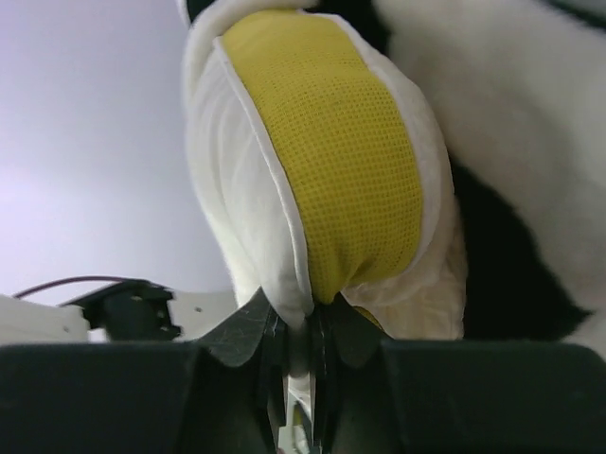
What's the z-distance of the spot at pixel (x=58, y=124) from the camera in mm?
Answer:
around 631 millimeters
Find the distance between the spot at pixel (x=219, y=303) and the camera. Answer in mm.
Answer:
around 502 millimeters
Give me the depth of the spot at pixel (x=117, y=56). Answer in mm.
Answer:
around 598 millimeters
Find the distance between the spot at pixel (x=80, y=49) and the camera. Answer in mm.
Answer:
around 577 millimeters
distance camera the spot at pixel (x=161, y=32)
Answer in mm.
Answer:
around 595 millimeters
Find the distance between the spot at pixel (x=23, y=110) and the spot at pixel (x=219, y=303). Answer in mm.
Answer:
around 466 millimeters
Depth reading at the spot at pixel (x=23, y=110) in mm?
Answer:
around 603 millimeters
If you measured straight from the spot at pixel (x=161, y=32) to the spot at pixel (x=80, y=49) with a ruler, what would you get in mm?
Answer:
around 127 millimeters
